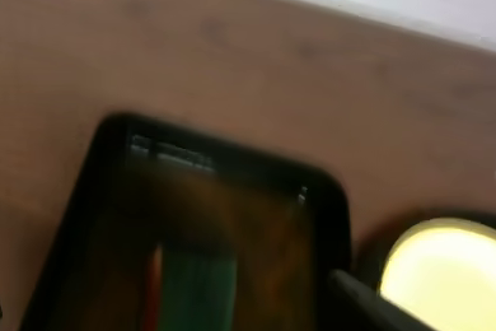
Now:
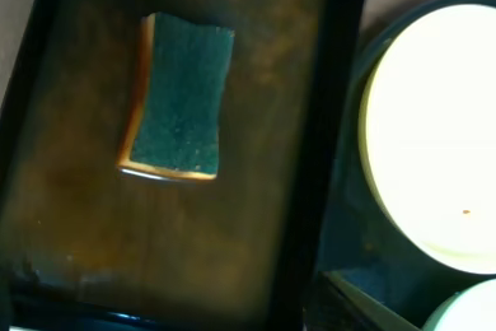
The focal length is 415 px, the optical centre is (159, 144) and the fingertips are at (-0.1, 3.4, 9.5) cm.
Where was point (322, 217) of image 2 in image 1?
out of view
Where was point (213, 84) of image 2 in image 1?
[221, 316]
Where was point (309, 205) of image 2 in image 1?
out of view
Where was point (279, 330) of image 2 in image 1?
out of view
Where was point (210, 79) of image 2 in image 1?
[218, 311]
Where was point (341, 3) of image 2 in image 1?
[327, 229]
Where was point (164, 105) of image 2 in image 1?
out of view
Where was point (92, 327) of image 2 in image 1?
out of view
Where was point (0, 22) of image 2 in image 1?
[17, 259]
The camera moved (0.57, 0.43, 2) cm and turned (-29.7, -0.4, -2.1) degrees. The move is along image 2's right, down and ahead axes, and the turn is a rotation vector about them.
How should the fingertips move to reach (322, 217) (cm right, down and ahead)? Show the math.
Same point in image 1: out of view, so can't triangulate
Depth by eye ≈ 23.7 cm
Right of the camera = (x - centre x) × depth / focal length = (322 - 159) × 23.7 / 415 = 9.3 cm
Down from the camera = (y - centre y) × depth / focal length = (217 - 144) × 23.7 / 415 = 4.2 cm
From the fingertips = (right, down, depth) - fingertips = (9.3, 4.2, 23.7) - (-0.1, 3.4, 9.5) = (9.4, 0.8, 14.2) cm
Between the fingers? no
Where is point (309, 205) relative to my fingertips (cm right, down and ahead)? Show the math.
Same point in image 1: out of view, so can't triangulate
Depth by eye ≈ 24.9 cm
Right of the camera = (x - centre x) × depth / focal length = (309 - 159) × 24.9 / 415 = 9.0 cm
Down from the camera = (y - centre y) × depth / focal length = (205 - 144) × 24.9 / 415 = 3.7 cm
From the fingertips = (right, down, depth) - fingertips = (9.0, 3.7, 24.9) - (-0.1, 3.4, 9.5) = (9.1, 0.3, 15.4) cm
Between the fingers? no
